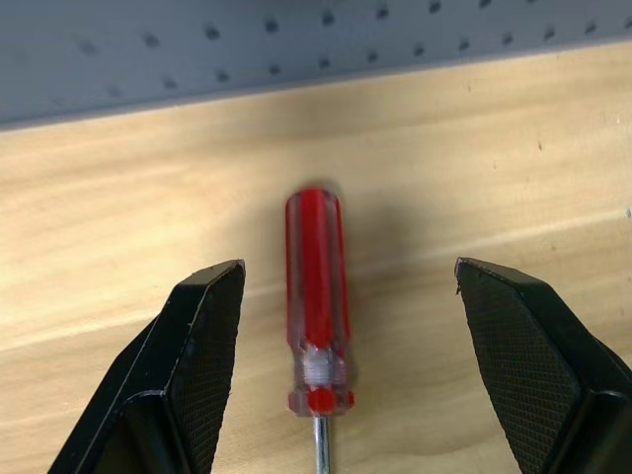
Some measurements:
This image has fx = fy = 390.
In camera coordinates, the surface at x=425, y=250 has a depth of 173 millimetres.
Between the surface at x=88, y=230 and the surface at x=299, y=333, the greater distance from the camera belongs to the surface at x=88, y=230.
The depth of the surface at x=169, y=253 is 169 millimetres.
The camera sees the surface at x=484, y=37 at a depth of 186 millimetres.
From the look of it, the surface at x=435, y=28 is 175 millimetres from the camera.
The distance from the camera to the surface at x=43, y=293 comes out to 161 millimetres.
